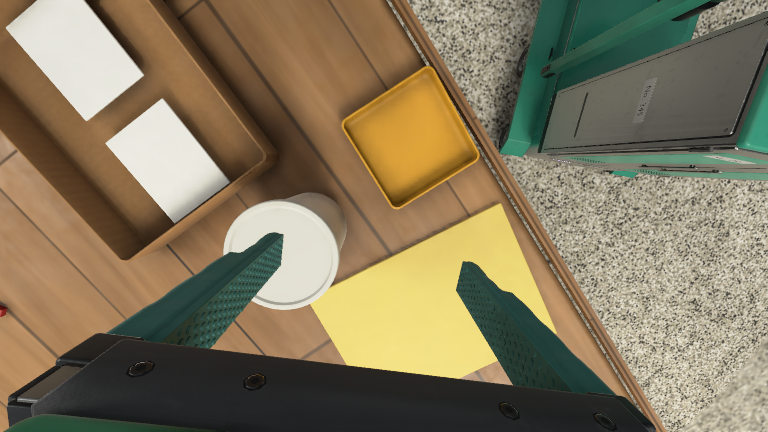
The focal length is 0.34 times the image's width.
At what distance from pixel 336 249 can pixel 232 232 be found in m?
0.093

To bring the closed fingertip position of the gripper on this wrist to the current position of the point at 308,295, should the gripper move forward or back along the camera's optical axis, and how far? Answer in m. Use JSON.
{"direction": "forward", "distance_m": 0.062}

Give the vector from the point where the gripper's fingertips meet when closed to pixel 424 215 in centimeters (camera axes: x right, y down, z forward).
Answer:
(6.4, -3.5, 18.3)

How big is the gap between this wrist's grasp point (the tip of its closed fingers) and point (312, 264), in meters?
0.082

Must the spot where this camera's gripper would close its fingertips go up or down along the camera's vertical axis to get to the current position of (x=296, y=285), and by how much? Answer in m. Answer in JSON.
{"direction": "down", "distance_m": 0.031}

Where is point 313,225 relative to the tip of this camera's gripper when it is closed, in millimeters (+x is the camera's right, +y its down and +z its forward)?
(-55, -26, 50)

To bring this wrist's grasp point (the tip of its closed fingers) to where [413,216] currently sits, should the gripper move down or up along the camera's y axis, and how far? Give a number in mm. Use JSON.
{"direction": "up", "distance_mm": 33}

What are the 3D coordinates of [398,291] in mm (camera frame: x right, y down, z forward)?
(20, 107, 400)

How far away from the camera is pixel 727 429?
1451 mm

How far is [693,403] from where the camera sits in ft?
4.648

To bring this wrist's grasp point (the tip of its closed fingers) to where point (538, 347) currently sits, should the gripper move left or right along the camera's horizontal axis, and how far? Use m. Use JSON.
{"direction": "right", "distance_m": 0.070}

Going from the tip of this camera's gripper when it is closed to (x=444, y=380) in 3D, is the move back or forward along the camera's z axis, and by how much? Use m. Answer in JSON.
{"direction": "back", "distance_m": 0.133}

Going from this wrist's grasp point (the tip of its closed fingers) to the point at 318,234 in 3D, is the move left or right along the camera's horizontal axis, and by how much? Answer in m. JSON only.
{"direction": "left", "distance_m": 0.051}

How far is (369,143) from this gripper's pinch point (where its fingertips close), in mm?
205

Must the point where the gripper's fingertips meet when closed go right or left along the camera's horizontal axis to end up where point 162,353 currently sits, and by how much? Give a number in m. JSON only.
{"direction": "left", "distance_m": 0.043}

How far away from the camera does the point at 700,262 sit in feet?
4.206

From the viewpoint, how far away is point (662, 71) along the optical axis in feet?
1.822

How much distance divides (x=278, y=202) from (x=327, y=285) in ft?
0.288

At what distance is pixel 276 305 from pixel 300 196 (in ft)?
0.397

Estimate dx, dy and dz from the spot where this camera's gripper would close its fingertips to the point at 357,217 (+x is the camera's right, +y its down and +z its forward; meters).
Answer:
(-0.028, -0.032, 0.180)
